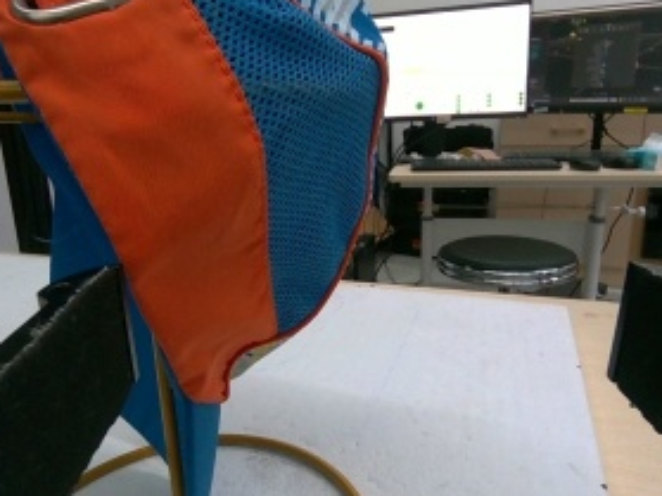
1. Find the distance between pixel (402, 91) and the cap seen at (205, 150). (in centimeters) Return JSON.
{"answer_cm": 180.9}
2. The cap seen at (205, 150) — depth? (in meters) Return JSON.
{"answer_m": 0.100}
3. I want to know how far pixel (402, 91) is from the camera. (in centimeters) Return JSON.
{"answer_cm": 180.9}
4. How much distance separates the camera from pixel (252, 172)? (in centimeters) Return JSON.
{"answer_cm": 10.8}
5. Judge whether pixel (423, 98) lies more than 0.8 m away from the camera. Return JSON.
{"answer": true}
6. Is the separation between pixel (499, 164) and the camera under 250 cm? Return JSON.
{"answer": true}
